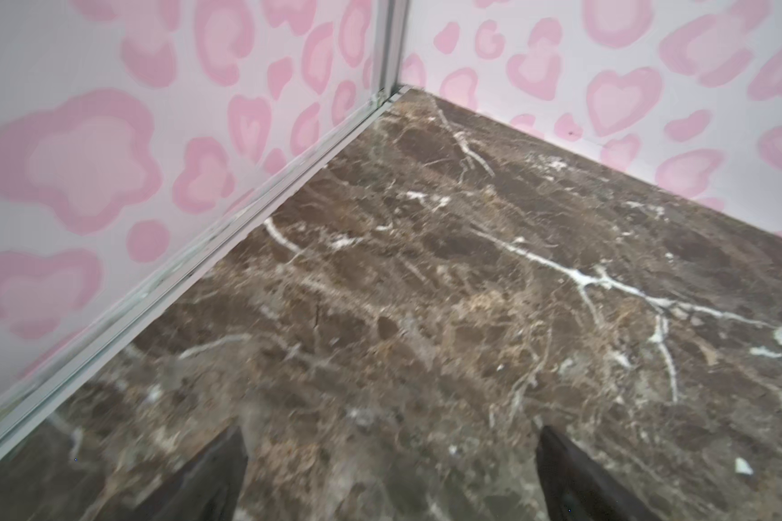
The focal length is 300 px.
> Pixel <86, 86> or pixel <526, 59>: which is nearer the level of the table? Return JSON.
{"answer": "pixel <526, 59>"}
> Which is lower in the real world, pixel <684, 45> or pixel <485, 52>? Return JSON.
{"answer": "pixel <485, 52>"}
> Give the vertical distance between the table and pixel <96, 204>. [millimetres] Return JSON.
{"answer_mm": 28}
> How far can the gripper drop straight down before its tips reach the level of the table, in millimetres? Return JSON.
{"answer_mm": 86}
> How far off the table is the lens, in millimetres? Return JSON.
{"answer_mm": 191}
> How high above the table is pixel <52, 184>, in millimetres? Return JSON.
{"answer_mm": 52}
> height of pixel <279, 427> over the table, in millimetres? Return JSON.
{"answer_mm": 0}
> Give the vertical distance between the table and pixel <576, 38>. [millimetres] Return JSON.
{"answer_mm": 91}
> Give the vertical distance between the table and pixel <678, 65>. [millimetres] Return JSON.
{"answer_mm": 96}
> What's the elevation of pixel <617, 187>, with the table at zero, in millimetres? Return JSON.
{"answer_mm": 0}
